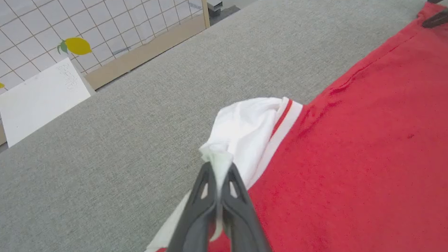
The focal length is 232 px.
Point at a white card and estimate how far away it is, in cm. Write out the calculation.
Pixel: (43, 98)
Edge pixels: (2, 123), (79, 74)
Size in the image = √((79 - 2)² + (123 - 74)²) = 91 px
Actual size ≈ 22.3 cm
Distance from the camera = focal length · actual size / size in the image = 232 · 22.3 / 91 = 56.9 cm
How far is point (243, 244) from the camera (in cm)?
6.9
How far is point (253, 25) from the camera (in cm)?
28.7
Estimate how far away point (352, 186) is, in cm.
17.0
